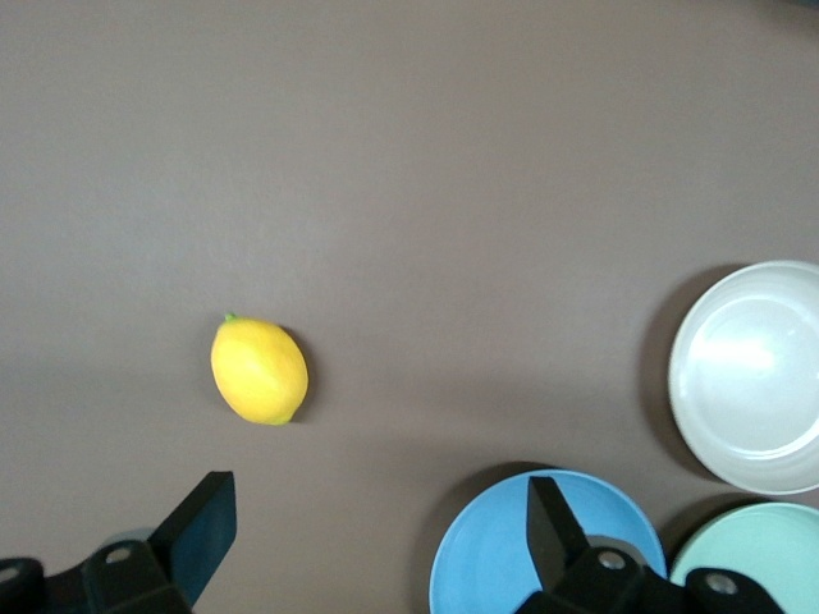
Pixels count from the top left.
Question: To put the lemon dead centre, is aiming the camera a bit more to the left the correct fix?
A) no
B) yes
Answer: B

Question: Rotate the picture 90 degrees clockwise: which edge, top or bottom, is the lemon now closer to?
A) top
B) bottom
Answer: A

